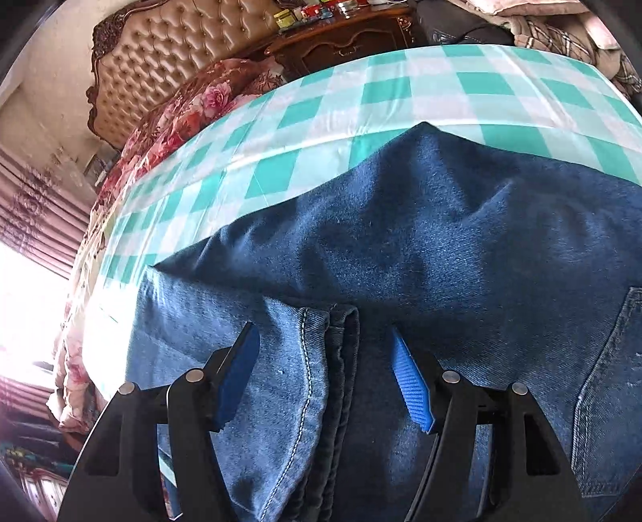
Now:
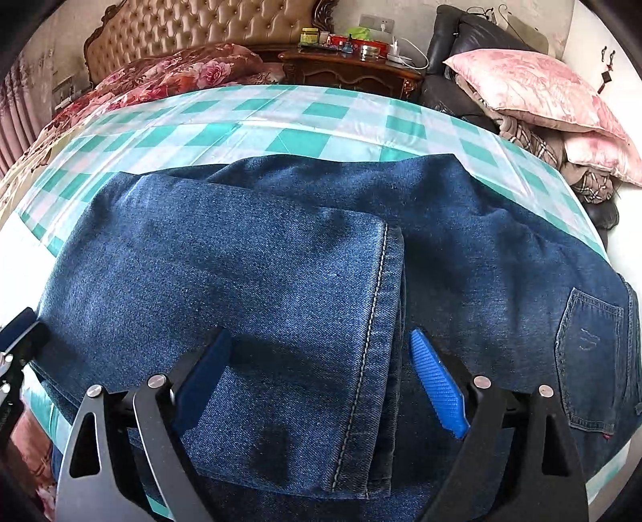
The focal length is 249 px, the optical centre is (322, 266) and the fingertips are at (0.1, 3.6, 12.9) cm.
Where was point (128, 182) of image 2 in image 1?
[152, 278]
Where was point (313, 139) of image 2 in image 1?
[283, 164]
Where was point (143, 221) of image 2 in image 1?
[166, 316]
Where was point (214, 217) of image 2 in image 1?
[201, 317]
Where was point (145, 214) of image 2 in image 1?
[165, 310]
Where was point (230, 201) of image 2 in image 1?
[206, 304]
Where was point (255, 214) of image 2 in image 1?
[222, 315]
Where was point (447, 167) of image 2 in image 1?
[417, 148]
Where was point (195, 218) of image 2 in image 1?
[191, 316]
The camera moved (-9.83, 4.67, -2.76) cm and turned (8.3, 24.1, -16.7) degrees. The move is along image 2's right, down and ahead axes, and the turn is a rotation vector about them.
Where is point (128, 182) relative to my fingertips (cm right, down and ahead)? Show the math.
In image 1: (152, 278)
Lens distortion: noticeable, but triangulation still works here
Corrected for the turn = (152, 278) rotated by (-8.3, -24.1, 16.7) degrees = (-82, 232)
Shift in x = -82 − 128 = -210 px
Pixels from centre = -82 − 322 = -404 px
Depth = (focal length × move right − pixels from centre × move ahead) / shift = (249 × (-9.83) − (-404) × (-2.76)) / (-210) = (-2447.67 − 1115.04) / (-210) = -3562.71 / (-210) = 17.0 cm
Right of the camera ≈ -18.2 cm
Down from the camera ≈ -7.9 cm
From the fingertips = (right, down, depth) − fingertips = (-18.2, -7.9, 17.0) − (0.1, 3.6, 12.9) = (-18.3, -11.5, 4.1) cm
Is that point where the fingertips would close? no
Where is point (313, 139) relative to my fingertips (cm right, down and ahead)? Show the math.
In image 1: (283, 164)
Lens distortion: small
Corrected for the turn = (283, 164) rotated by (-8.3, -24.1, 16.7) degrees = (199, 170)
Shift in x = 199 − 313 = -114 px
Pixels from centre = 199 − 322 = -123 px
Depth = (focal length × move right − pixels from centre × move ahead) / shift = (249 × (-9.83) − (-123) × (-2.76)) / (-114) = (-2447.67 − 339.48) / (-114) = -2787.15 / (-114) = 24.4 cm
Right of the camera ≈ -1.0 cm
Down from the camera ≈ -13.7 cm
From the fingertips = (right, down, depth) − fingertips = (-1.0, -13.7, 24.4) − (0.1, 3.6, 12.9) = (-1.1, -17.3, 11.5) cm
Is that point where the fingertips would close? no
